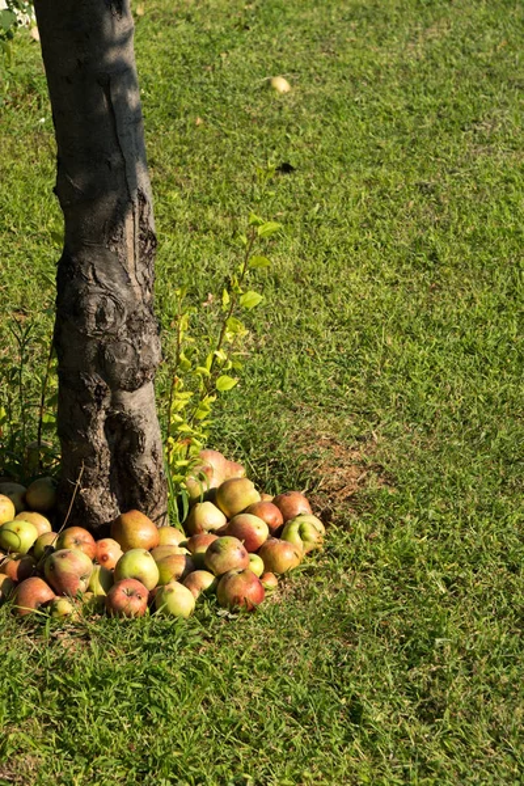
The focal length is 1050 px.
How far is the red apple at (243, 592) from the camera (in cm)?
343.9
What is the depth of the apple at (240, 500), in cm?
387.9
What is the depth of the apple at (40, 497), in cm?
379.1
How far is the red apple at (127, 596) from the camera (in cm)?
337.7
